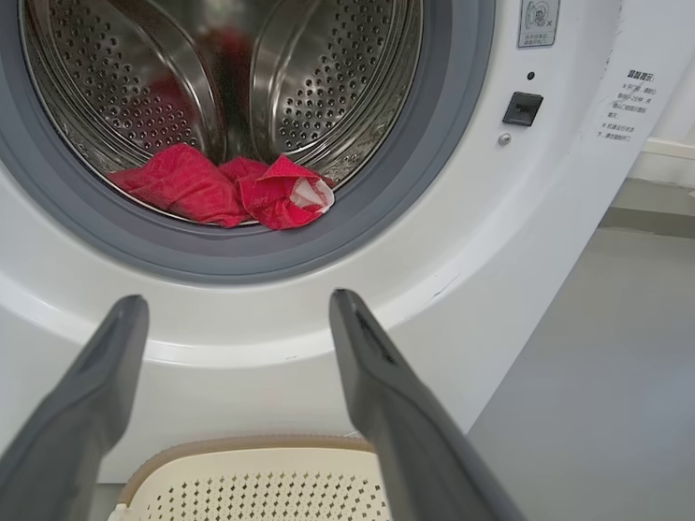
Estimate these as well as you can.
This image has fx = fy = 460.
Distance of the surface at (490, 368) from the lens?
~0.457 m.
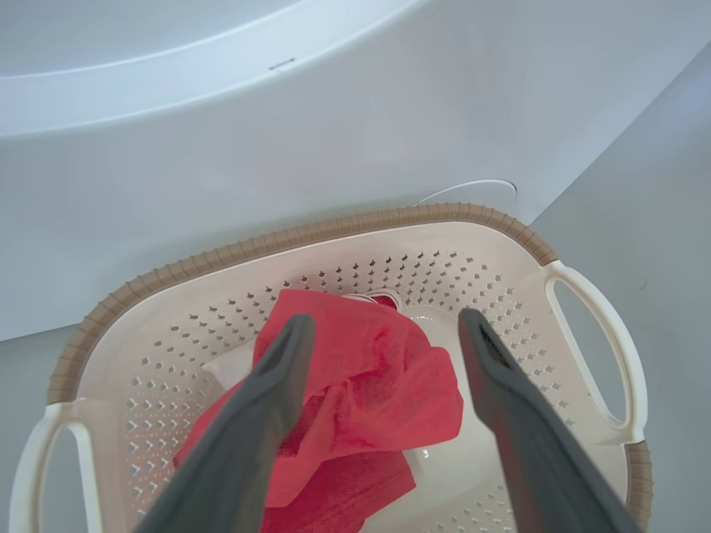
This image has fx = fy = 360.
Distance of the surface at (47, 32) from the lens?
~0.109 m.
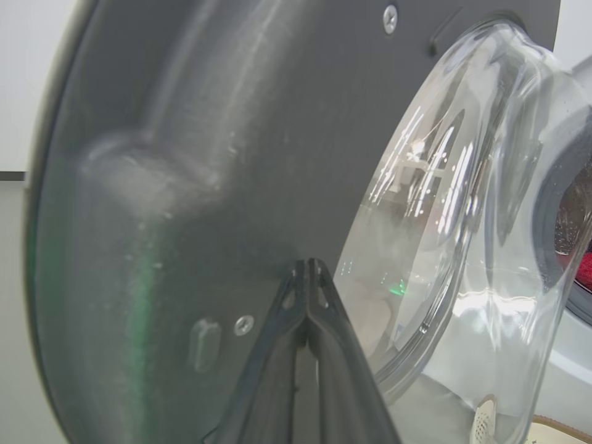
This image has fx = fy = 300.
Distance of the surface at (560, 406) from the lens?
~0.411 m.
